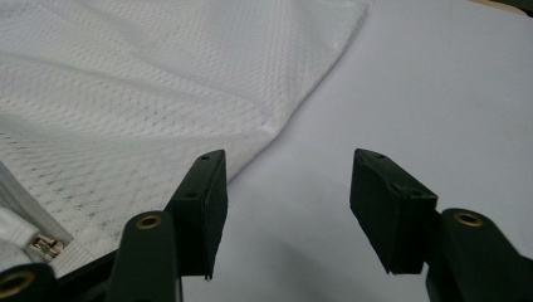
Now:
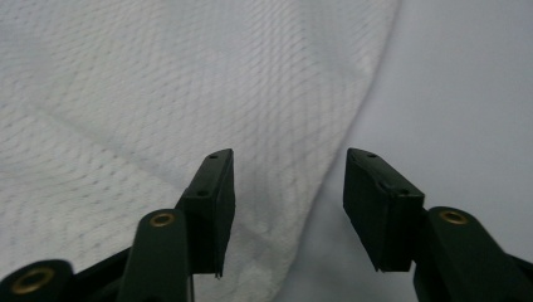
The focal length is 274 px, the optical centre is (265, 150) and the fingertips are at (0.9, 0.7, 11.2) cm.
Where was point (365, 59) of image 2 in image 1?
[335, 43]
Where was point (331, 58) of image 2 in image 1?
[314, 44]
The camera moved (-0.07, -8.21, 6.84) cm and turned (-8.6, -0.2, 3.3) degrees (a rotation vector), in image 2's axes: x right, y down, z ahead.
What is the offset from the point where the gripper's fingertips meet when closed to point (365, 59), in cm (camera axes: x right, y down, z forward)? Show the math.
Match in image 1: (335, 43)
Lens distortion: small
Without the rotation = (335, 43) rotated by (8.6, 0.2, -3.3) degrees = (333, -12)
Disparity in y = -12 - 59 = -71 px
Pixels from centre = -12 - 150 = -162 px
Depth = (focal length * move down - pixels from centre * move ahead) / disparity = (274 * (-8.21) - (-162) * 6.84) / (-71) = (-2249.54 - (-1108.08)) / (-71) = -1141.46 / (-71) = 16.1 cm
Right of the camera = (x - centre x) * depth / focal length = (365 - 265) * 16.1 / 274 = 5.9 cm
Down from the camera = (y - centre y) * depth / focal length = (59 - 150) * 16.1 / 274 = -5.3 cm
From the fingertips = (right, down, depth) - fingertips = (5.9, -5.3, 16.1) - (0.9, 0.7, 11.2) = (5.0, -6.0, 4.9) cm
Between the fingers? no
